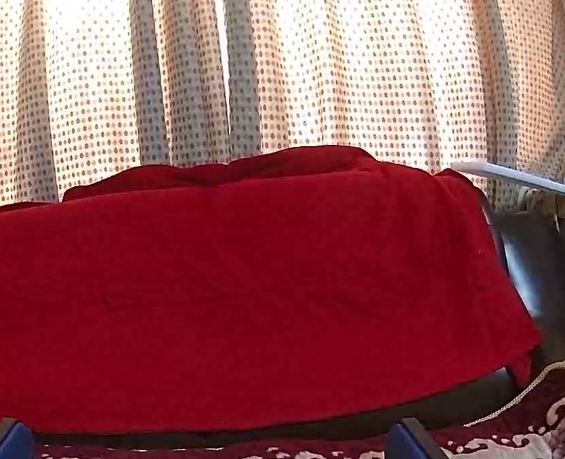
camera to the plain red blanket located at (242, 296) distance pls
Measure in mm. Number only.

810

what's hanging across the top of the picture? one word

Curtains

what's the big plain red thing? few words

a red cloth or blanket

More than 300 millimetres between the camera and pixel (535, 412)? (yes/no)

yes

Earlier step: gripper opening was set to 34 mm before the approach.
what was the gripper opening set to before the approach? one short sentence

It was set to 34 mm.

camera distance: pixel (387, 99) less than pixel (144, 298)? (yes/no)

no

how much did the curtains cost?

Can't tell the price of the curtains from a photo.

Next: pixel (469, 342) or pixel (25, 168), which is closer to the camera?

pixel (469, 342)

